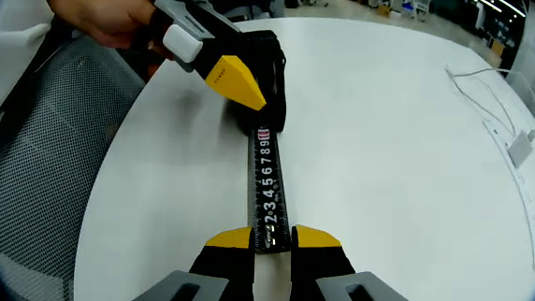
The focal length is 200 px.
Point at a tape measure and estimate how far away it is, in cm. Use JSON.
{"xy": [267, 208], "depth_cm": 11.9}
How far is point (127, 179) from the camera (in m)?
0.157
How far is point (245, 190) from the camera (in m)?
0.155
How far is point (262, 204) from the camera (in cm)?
12.1
